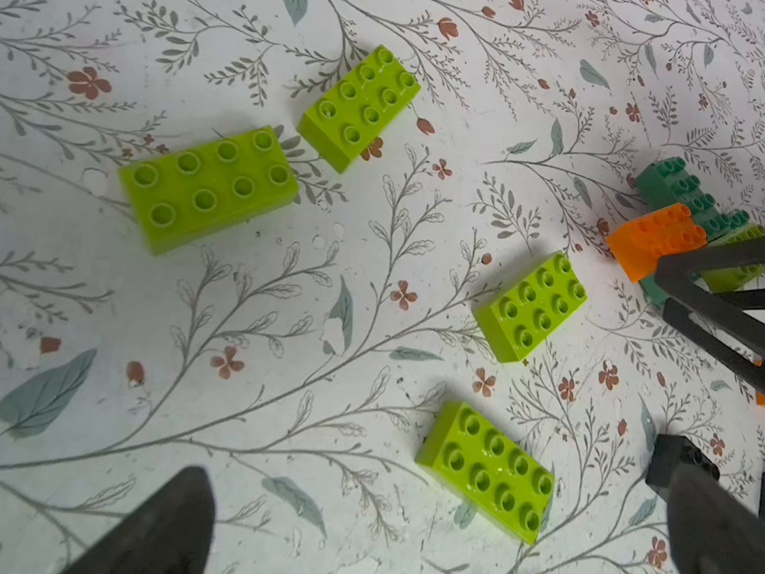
Q1. Which one, the orange brick seen at (663,232) or the lime green brick seen at (472,460), is not the leftmost of the two? Answer in JSON.
A1. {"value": "the orange brick"}

Q2. Which side edge of the image is the orange brick seen at (663,232) not close to, left or right? Answer in JSON.
A2. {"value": "left"}

Q3. Using screen coordinates where y increases downward, is the dy needed to move a cursor from the orange brick seen at (663,232) to the lime green brick seen at (472,460) positive or negative? Answer in JSON.
A3. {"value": "positive"}

